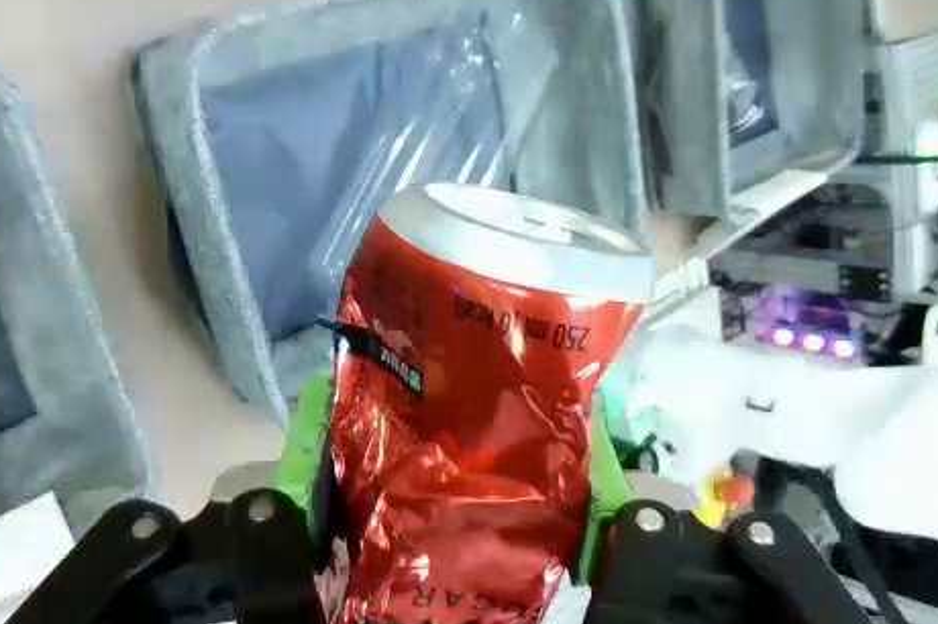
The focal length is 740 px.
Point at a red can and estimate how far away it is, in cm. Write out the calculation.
Pixel: (478, 408)
Edges: (334, 407), (588, 466)
Size in the image = √((588 − 334)² + (466 − 407)²) = 261 px
Actual size ≈ 4.3 cm
Distance from the camera = focal length × actual size ÷ size in the image = 740 × 4.3 ÷ 261 = 12.2 cm
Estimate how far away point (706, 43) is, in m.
0.513
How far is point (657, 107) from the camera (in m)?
0.575
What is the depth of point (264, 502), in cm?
10.6
